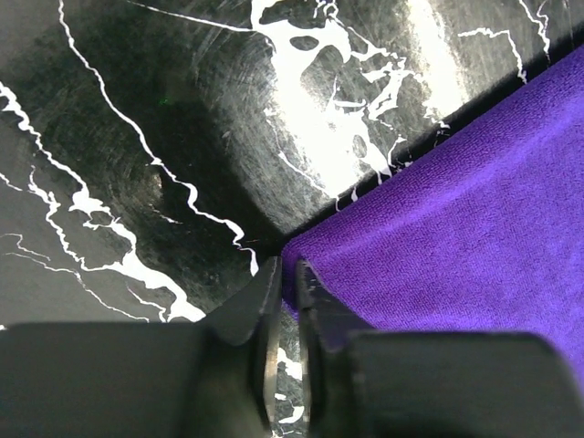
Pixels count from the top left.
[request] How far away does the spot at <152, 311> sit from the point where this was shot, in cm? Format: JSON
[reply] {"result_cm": 14.9}
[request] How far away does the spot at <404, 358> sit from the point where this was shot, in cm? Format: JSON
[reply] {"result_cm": 3.3}
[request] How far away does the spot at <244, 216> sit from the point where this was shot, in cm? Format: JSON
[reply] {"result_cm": 14.1}
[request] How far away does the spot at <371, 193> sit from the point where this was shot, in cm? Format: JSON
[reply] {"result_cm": 14.7}
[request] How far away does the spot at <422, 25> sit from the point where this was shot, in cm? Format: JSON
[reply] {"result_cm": 12.5}
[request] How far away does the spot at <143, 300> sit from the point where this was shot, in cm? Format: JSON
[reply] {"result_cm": 14.6}
